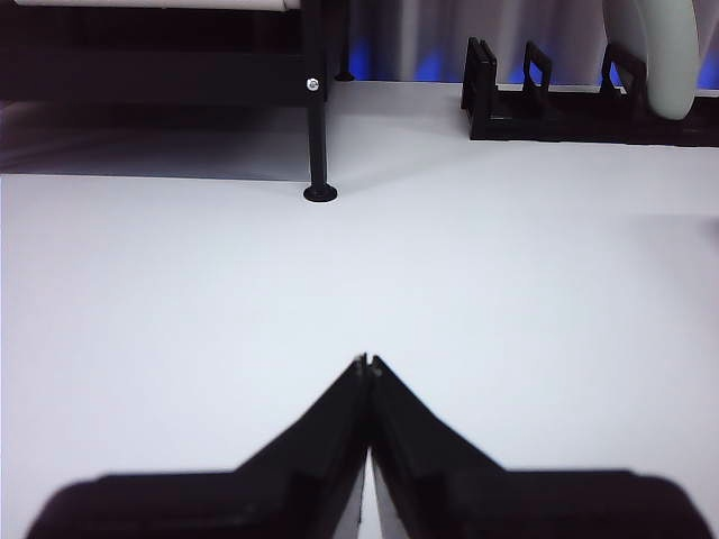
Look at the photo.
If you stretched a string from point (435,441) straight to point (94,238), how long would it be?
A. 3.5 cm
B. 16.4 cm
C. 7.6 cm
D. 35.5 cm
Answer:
D
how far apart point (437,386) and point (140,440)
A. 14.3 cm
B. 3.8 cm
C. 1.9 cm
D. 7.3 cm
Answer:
A
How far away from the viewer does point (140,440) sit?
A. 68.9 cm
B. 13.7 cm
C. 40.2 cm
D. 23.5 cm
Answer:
D
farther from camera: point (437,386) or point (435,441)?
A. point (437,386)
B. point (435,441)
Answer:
A
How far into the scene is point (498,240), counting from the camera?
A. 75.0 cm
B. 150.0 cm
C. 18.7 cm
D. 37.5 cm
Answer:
D
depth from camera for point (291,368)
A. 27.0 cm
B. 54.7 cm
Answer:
A
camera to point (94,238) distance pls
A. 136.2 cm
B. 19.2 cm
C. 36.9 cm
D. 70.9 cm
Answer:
C
